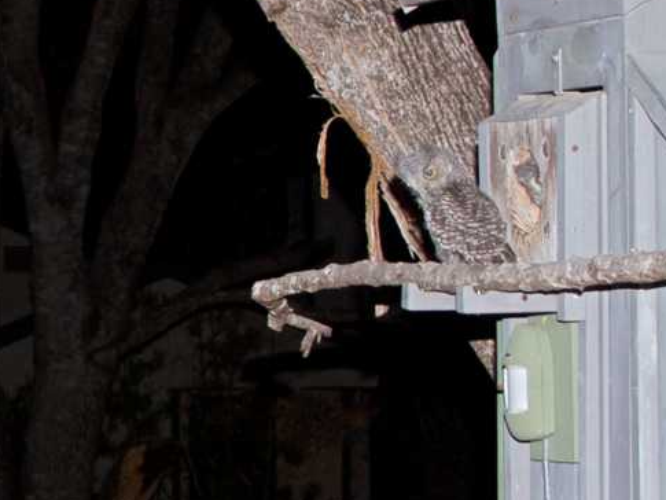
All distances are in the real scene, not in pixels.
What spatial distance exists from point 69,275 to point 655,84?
7.90 metres

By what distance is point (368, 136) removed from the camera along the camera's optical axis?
19.0 feet

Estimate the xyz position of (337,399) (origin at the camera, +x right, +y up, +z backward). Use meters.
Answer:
(0.02, -0.84, -16.42)

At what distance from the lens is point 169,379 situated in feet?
53.5

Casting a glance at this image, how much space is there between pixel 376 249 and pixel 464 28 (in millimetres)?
762

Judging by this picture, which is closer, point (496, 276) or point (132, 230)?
point (496, 276)

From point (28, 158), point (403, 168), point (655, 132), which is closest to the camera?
point (655, 132)

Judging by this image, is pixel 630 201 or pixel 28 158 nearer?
pixel 630 201

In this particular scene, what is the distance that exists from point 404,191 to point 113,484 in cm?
828

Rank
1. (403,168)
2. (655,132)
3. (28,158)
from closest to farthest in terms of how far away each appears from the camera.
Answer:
(655,132) < (403,168) < (28,158)

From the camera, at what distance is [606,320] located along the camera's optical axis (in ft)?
14.5

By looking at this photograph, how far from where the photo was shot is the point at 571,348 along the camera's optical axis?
4.54 meters

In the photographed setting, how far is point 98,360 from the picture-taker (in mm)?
12049

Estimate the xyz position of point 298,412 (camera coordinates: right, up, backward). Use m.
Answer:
(-0.19, -0.92, -16.32)

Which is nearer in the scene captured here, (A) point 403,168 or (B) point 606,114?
(B) point 606,114

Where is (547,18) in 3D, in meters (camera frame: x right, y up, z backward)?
(0.35, 0.37, -4.67)

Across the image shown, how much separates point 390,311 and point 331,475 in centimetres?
1059

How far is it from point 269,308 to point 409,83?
2.35ft

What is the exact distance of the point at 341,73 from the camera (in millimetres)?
5757

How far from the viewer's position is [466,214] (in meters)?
4.72

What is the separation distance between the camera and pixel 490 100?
19.4ft

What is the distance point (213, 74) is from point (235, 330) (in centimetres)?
406

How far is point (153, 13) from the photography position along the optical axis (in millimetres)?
12848
